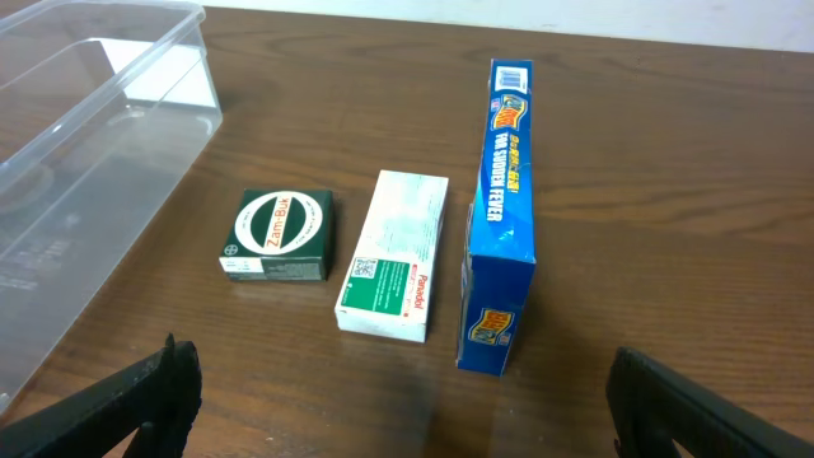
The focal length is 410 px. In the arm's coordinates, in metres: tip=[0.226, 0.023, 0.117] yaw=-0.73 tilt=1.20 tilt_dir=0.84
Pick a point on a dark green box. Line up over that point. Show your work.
Dark green box: pixel (276, 234)
Going straight down, the gripper lands: below the image
Error right in the image ~ -0.082 m
Error up in the image ~ 0.137 m
Image right, in the arm's axes = (cos(yaw), sin(yaw)) = (cos(-0.73), sin(-0.73)) = (0.745, -0.667)
Image up, in the arm's axes = (-sin(yaw), cos(yaw)) = (0.667, 0.745)
Move = error right * image right + error up * image up = -0.082 * (0.745, -0.667) + 0.137 * (0.667, 0.745) = (0.030, 0.157) m
New position = tip + move = (0.226, 0.023) + (0.030, 0.157) = (0.256, 0.180) m
Distance to move = sqrt(0.030**2 + 0.157**2) = 0.160 m
Lined up to begin with (within 0.02 m)? 0.160 >= 0.02, so no
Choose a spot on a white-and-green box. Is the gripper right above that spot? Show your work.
White-and-green box: pixel (396, 255)
Going straight down, the gripper lands: below the image
Error right in the image ~ -0.007 m
Error up in the image ~ 0.121 m
Image right, in the arm's axes = (cos(yaw), sin(yaw)) = (cos(-0.73), sin(-0.73)) = (0.745, -0.667)
Image up, in the arm's axes = (-sin(yaw), cos(yaw)) = (0.667, 0.745)
Move = error right * image right + error up * image up = -0.007 * (0.745, -0.667) + 0.121 * (0.667, 0.745) = (0.075, 0.095) m
New position = tip + move = (0.226, 0.023) + (0.075, 0.095) = (0.301, 0.118) m
Distance to move = sqrt(0.075**2 + 0.095**2) = 0.121 m
Lined up (within 0.02 m)? 0.121 >= 0.02, so no
